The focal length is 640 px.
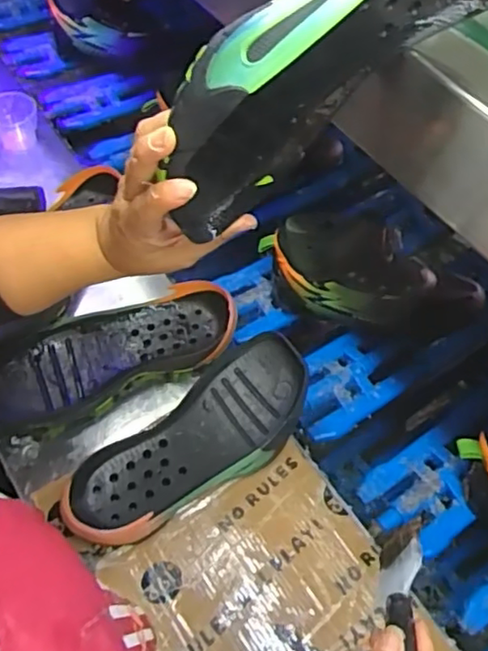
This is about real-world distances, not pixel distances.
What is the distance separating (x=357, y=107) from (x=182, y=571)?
403mm

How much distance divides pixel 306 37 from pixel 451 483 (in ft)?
1.628

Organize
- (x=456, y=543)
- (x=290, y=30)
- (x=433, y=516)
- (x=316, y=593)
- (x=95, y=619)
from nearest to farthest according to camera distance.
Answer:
(x=290, y=30)
(x=95, y=619)
(x=316, y=593)
(x=433, y=516)
(x=456, y=543)

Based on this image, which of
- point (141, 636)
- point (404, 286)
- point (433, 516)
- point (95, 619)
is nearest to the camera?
point (95, 619)

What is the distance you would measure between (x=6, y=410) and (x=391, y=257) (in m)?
0.409

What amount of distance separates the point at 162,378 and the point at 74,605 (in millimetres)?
339

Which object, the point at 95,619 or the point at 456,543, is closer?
the point at 95,619

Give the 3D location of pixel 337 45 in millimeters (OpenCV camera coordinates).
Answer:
(49, -147, 329)

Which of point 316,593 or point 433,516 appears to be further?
point 433,516

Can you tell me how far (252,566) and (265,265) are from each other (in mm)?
362

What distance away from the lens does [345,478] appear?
847mm

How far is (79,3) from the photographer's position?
36.20 inches

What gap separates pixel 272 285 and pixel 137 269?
0.353 meters

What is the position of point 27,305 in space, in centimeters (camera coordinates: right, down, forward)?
(-15.4, -1.4, 46.0)

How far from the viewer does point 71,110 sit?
0.924 meters

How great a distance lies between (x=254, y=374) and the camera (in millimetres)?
632

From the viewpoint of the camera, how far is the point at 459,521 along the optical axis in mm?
638

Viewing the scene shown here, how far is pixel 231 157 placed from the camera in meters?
0.374

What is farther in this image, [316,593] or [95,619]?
[316,593]

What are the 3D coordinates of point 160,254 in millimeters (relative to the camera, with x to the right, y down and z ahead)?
(-53, -45, 405)

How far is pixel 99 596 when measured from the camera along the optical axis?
359 millimetres

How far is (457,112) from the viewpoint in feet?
1.474

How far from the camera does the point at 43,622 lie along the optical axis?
0.306 m
